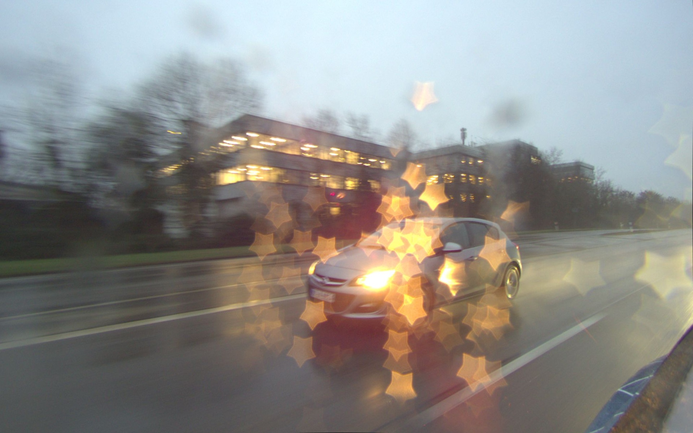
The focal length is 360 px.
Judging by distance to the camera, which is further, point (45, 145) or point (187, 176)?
point (187, 176)

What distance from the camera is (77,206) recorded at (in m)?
17.6

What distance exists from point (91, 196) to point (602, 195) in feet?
283

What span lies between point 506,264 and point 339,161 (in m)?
20.5

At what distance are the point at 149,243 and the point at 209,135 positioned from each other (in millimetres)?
7295

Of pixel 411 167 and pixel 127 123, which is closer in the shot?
pixel 127 123

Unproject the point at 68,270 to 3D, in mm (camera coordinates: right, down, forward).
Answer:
(-7504, 1535, 9835)

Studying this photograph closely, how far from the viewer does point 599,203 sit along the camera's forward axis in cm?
7330

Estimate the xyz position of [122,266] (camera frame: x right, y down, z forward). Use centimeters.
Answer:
(-656, 155, 1070)

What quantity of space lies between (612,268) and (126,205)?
2180 cm

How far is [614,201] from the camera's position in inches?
3033

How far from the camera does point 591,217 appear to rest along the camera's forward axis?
64133 mm

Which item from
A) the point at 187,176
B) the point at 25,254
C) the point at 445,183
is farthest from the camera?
the point at 445,183

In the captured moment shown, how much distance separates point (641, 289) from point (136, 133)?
18115 mm

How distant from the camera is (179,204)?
719 inches

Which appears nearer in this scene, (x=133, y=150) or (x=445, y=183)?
(x=133, y=150)

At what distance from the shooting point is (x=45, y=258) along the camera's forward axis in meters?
12.8

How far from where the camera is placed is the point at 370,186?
1269 inches

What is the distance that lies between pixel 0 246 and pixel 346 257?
17208 millimetres

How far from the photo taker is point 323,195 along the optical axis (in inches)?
1061

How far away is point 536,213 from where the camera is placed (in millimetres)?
48630

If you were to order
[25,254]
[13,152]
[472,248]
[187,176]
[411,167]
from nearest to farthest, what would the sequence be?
[472,248] → [25,254] → [13,152] → [187,176] → [411,167]

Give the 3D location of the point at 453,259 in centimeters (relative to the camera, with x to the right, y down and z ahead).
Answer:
(163, 66, 521)
